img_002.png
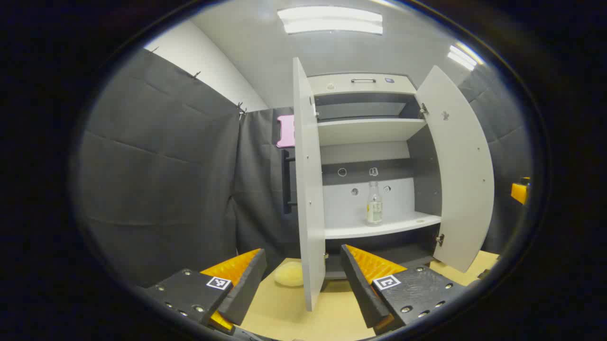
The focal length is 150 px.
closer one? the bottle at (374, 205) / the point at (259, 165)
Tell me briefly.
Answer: Should be the bottle at (374, 205).
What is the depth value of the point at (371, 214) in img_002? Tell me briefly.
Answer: 56.3cm.
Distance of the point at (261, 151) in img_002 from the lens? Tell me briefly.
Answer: Looks like 145.6cm.
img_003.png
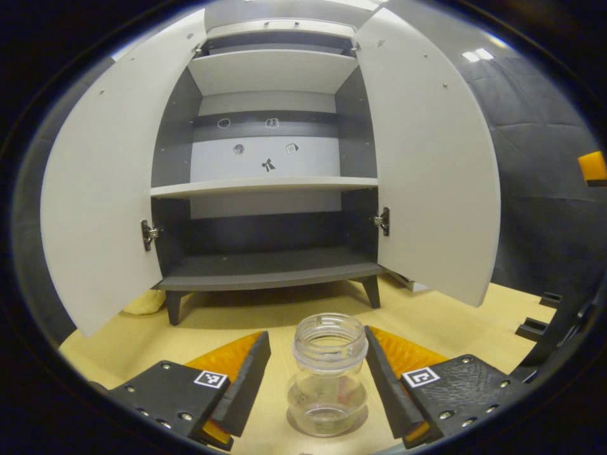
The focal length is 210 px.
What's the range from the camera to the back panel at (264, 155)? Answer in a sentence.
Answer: The camera is 62.0cm from the back panel at (264, 155).
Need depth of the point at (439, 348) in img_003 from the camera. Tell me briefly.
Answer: Approximately 24.0cm.
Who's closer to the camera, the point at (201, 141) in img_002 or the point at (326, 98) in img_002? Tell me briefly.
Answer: The point at (326, 98) in img_002, I think.
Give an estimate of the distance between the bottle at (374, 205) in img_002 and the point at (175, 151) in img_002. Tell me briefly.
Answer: Roughly 112.1cm in a straight line.
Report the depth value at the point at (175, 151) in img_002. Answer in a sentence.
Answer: Its depth is about 68.0cm.
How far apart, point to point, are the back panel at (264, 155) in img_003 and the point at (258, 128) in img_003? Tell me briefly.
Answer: Roughly 11.9cm.
